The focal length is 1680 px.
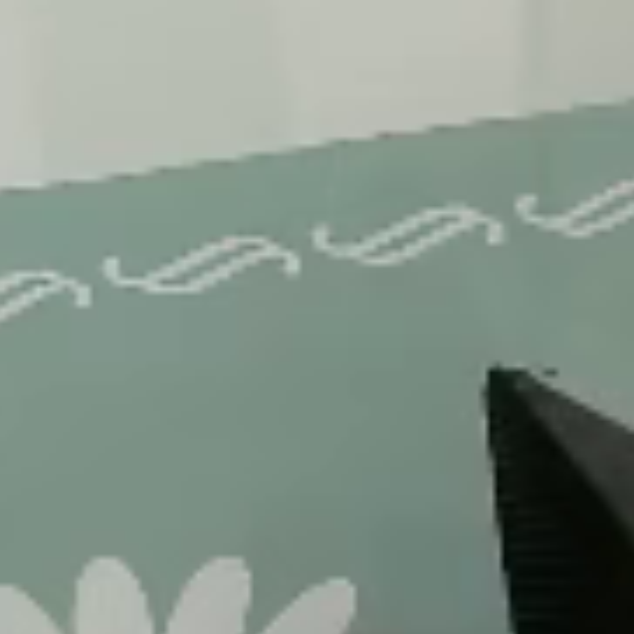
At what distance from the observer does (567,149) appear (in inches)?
10.95

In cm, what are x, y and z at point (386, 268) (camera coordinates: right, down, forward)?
(1.2, -0.8, 28.2)

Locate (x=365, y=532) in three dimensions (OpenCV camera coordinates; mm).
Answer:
(8, 38, 304)

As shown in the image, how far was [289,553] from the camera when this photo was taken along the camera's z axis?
0.994ft

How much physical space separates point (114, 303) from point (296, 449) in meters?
0.043

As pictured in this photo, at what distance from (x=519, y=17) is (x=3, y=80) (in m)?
0.082

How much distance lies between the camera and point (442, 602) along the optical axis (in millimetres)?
314

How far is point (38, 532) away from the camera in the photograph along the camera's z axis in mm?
292

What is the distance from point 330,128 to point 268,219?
18 mm

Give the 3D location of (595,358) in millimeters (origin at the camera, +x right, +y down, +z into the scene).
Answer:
(48, 7, 297)

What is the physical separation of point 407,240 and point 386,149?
0.055 feet

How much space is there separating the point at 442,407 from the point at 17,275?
0.256ft

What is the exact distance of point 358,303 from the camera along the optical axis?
0.284m

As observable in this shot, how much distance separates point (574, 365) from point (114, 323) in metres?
0.081

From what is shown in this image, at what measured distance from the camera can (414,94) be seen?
269mm

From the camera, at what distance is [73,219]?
267mm

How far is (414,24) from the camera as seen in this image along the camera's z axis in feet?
0.864

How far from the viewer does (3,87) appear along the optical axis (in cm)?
25.5
